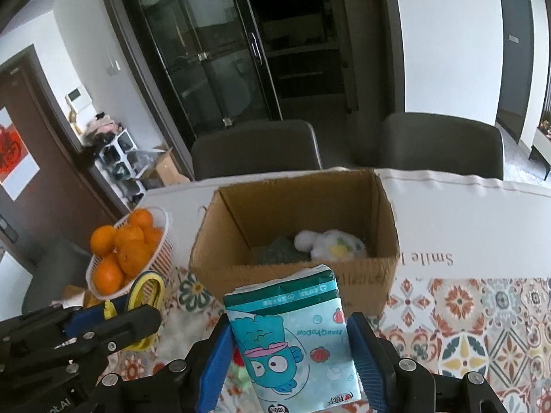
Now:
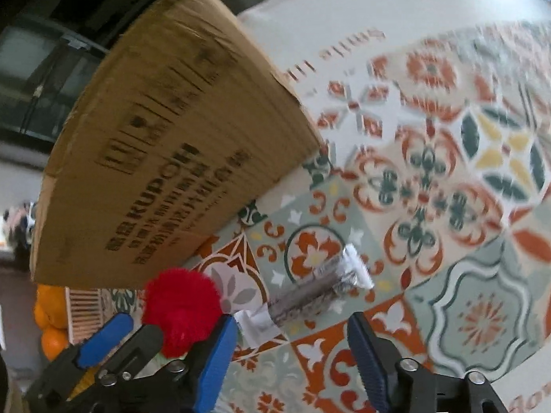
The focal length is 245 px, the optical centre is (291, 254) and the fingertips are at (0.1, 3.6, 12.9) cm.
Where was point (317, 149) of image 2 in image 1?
[377, 314]
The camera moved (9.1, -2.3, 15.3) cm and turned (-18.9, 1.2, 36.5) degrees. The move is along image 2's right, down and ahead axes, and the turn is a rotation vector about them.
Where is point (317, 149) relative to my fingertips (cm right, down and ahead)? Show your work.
In image 1: (377, 314)
Lens distortion: too large to triangulate
Depth ~ 18.0 cm
Right of the camera ~ 2.0 cm
Down from the camera ~ -8.3 cm
From the fingertips = (right, down, depth) - fingertips = (2.0, -8.3, 18.0) - (0.1, 3.6, 12.9) = (1.9, -11.9, 5.1) cm
If I closed now, would that point be between the fingertips? no
